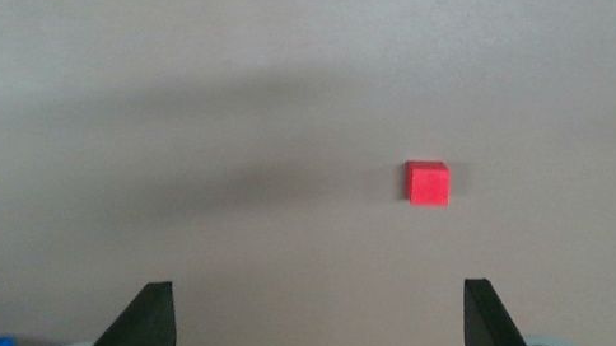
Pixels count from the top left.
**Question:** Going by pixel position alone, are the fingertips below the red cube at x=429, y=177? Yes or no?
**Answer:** yes

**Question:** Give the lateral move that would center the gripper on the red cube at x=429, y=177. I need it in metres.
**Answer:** right: 0.086 m

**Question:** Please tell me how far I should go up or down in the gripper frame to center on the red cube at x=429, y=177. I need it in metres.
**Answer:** down: 0.038 m

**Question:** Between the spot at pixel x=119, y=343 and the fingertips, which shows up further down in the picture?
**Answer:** the spot at pixel x=119, y=343

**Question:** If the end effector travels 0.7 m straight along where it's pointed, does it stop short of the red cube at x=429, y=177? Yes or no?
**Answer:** no

